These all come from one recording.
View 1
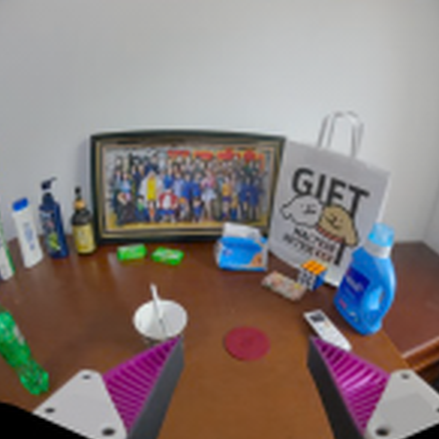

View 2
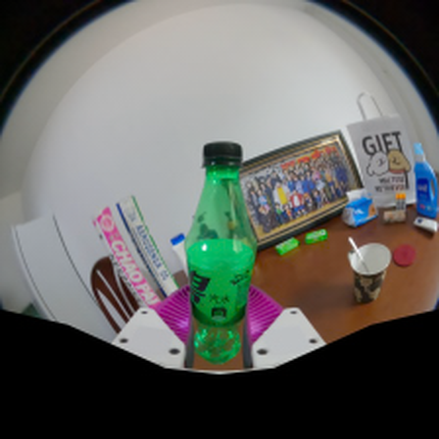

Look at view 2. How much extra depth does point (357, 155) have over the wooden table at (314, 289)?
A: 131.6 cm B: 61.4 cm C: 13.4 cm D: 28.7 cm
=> C
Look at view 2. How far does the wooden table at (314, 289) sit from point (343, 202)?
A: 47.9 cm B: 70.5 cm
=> A
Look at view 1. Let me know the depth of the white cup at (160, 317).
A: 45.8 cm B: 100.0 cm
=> A
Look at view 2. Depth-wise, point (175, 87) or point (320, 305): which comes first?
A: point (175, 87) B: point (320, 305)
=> B
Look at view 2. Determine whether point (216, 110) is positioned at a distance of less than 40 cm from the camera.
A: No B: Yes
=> A
